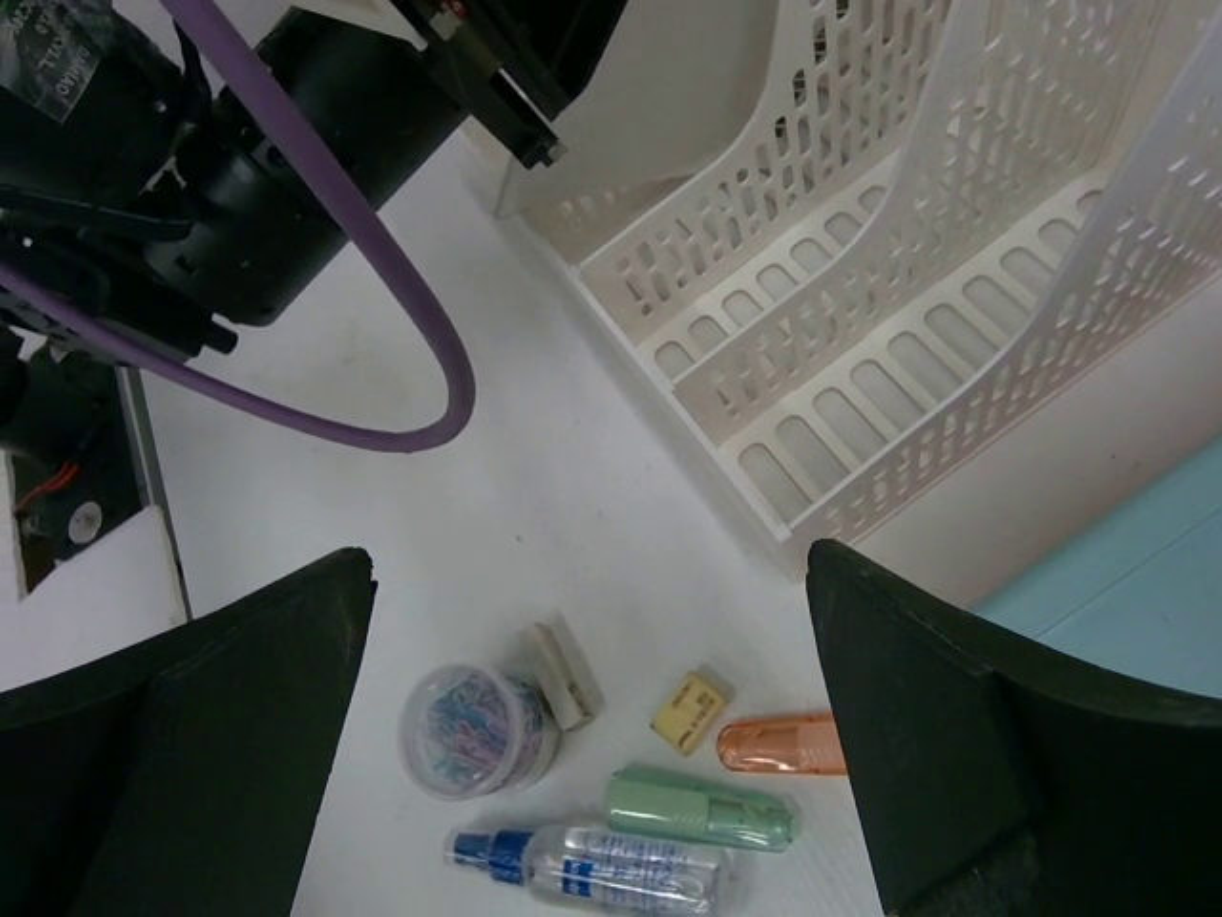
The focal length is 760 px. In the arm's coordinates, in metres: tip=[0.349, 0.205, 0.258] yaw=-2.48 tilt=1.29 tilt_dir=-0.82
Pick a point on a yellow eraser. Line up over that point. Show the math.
Yellow eraser: pixel (697, 702)
Going straight down, the gripper lands at: (744, 690)
Error right in the picture ≈ -0.021 m
Error up in the picture ≈ -0.005 m
Picture right, in the arm's axes = (cos(yaw), sin(yaw)) = (cos(-2.48), sin(-2.48)) = (-0.789, -0.614)
Picture up, in the arm's axes = (-sin(yaw), cos(yaw)) = (0.614, -0.789)
Move = error right · picture right + error up · picture up = -0.021 · (-0.789, -0.614) + (-0.005) · (0.614, -0.789) = (0.013, 0.017) m
Target = tip + move = (0.349, 0.205) + (0.013, 0.017) = (0.362, 0.222) m
Length of the move = √(0.013² + 0.017²) = 0.021 m
Lined up before moving (within 0.02 m)? 0.021 ≥ 0.02, so no
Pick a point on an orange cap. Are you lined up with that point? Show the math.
Orange cap: pixel (783, 744)
Going straight down, the gripper lands at: (744, 690)
Error right in the picture ≈ 0.017 m
Error up in the picture ≈ -0.025 m
Picture right, in the arm's axes = (cos(yaw), sin(yaw)) = (cos(-2.48), sin(-2.48)) = (-0.789, -0.614)
Picture up, in the arm's axes = (-sin(yaw), cos(yaw)) = (0.614, -0.789)
Move = error right · picture right + error up · picture up = 0.017 · (-0.789, -0.614) + (-0.025) · (0.614, -0.789) = (-0.029, 0.009) m
Target = tip + move = (0.349, 0.205) + (-0.029, 0.009) = (0.320, 0.214) m
Length of the move = √((-0.029)² + 0.009²) = 0.030 m
Lined up (within 0.02 m)? 0.030 ≥ 0.02, so no
